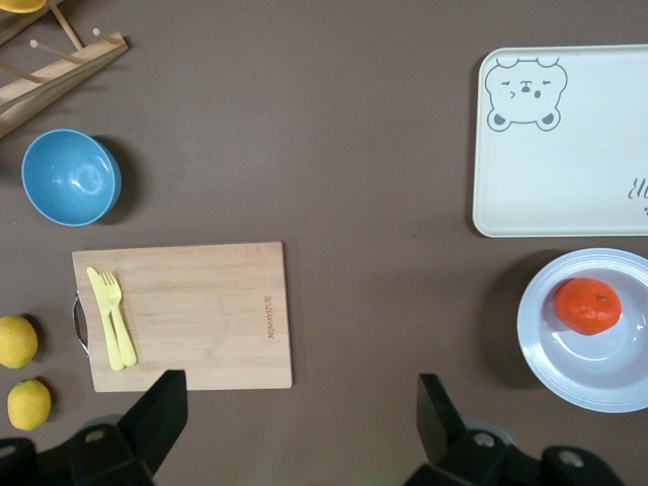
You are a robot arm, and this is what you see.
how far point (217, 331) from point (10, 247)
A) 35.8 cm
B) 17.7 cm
A)
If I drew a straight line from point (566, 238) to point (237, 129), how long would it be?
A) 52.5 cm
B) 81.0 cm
A)
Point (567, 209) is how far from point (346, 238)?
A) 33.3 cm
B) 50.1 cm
A)
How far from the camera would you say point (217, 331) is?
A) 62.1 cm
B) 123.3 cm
A)
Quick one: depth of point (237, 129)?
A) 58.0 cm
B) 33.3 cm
A)
